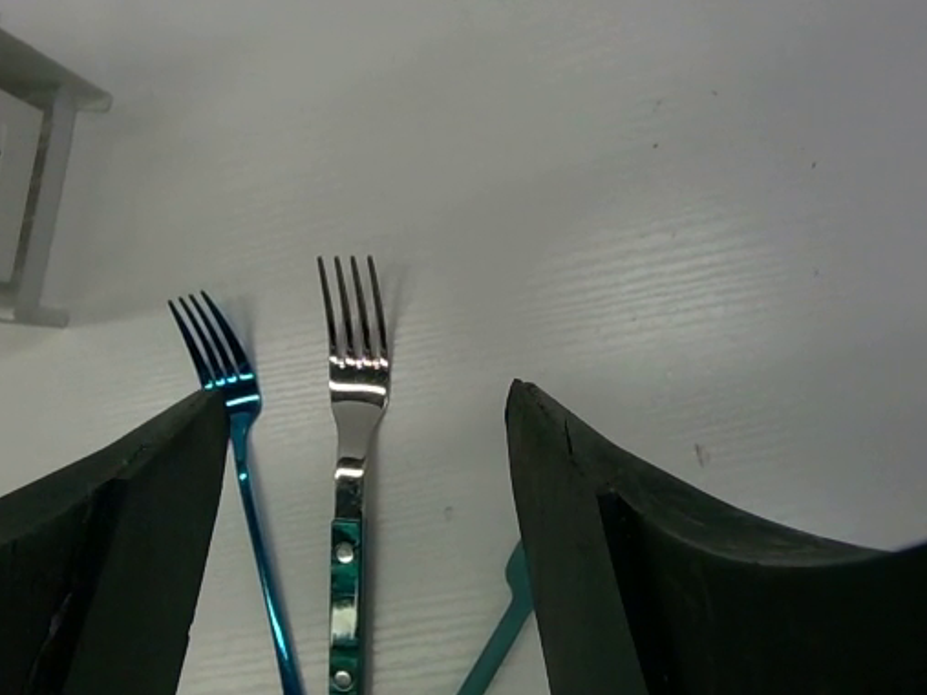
[INFO] claw tip to the green handle at (346, 589) distance: 146 millimeters
[INFO] the blue fork at (247, 489) horizontal side vs hand: left
[INFO] sensor-to-blue fork at (247, 489) distance: 288 millimeters
